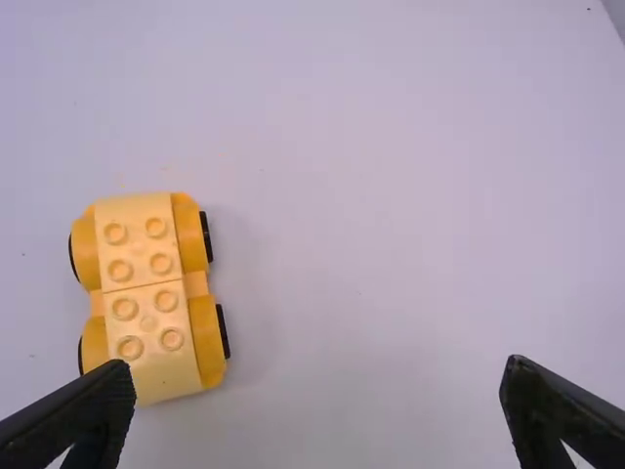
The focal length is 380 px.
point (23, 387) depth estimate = 17 centimetres
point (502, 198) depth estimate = 26 centimetres
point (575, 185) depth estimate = 28 centimetres
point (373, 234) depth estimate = 23 centimetres
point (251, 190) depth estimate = 22 centimetres
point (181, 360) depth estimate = 16 centimetres
